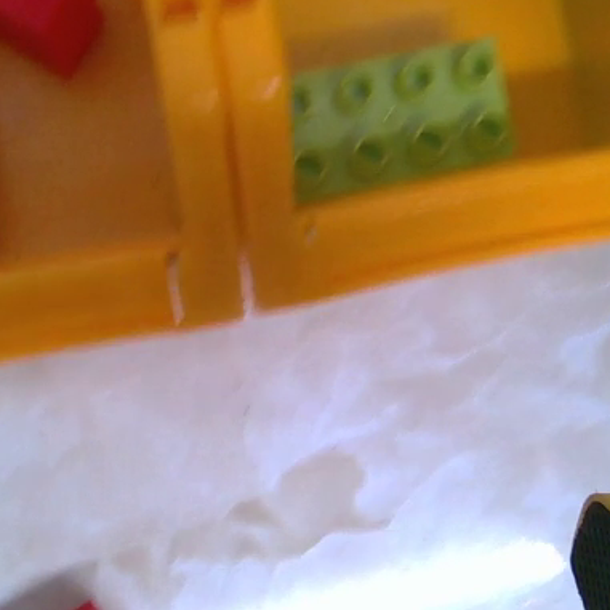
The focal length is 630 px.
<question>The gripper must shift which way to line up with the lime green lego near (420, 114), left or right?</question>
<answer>Right.</answer>
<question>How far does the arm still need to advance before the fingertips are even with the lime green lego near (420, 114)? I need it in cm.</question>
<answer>9.6cm.</answer>
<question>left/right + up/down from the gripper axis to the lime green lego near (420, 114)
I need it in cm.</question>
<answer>4.0cm right and 4.2cm up.</answer>
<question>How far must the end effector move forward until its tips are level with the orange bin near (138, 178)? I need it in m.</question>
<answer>0.102m.</answer>
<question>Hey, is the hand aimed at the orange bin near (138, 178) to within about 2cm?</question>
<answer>No.</answer>
